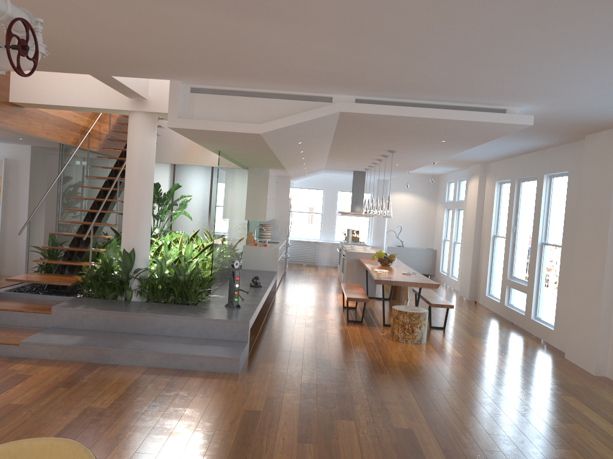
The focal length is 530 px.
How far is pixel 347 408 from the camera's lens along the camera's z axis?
4.31 meters

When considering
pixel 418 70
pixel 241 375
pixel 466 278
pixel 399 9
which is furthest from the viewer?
pixel 466 278

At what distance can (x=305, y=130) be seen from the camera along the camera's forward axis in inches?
219

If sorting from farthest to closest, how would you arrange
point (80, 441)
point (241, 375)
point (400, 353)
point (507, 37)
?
1. point (400, 353)
2. point (241, 375)
3. point (80, 441)
4. point (507, 37)

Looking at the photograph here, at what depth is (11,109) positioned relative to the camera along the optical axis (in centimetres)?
618

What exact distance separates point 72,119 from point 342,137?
401cm

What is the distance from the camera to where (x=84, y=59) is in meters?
4.43

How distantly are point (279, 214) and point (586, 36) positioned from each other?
9603 millimetres

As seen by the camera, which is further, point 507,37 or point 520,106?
point 520,106

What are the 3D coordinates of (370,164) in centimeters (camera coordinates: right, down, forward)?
(124, -126, 1019)

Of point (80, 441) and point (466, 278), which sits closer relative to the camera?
point (80, 441)

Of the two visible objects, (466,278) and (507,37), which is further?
(466,278)

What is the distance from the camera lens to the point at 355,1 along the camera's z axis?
2785 mm

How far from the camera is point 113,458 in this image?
3226 mm

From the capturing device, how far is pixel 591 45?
3.20 m

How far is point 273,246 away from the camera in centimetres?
1018

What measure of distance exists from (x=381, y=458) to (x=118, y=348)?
2744mm

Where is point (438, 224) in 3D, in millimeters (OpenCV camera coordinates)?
(3485, -134, 14018)

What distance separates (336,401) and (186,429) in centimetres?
133

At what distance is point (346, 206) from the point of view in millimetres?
15051

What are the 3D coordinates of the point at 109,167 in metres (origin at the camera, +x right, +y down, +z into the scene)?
(-3.06, -0.96, 8.27)

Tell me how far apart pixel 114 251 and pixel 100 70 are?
2.37m

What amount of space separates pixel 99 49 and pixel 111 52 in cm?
10
